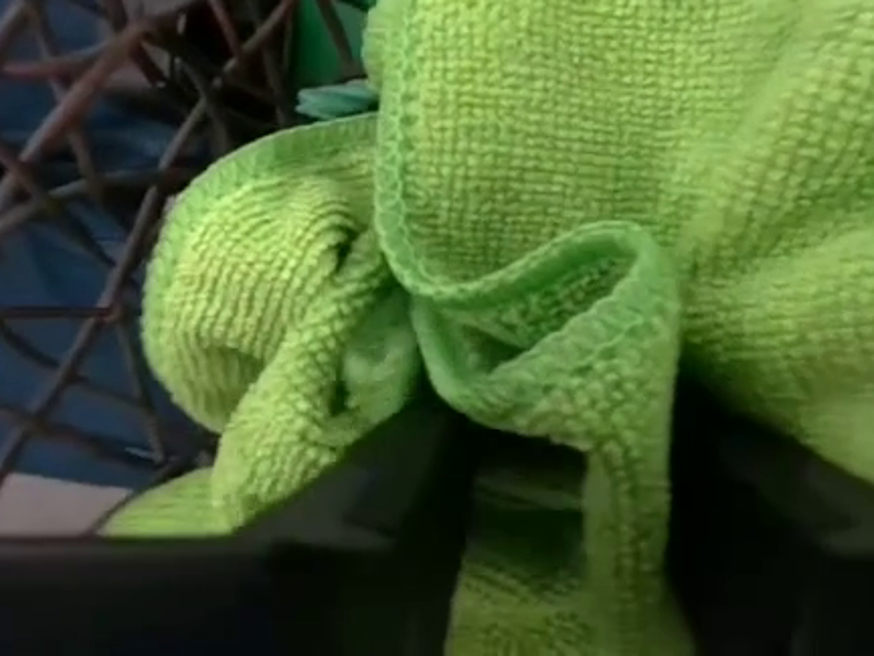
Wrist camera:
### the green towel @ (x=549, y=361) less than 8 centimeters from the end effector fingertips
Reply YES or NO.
YES

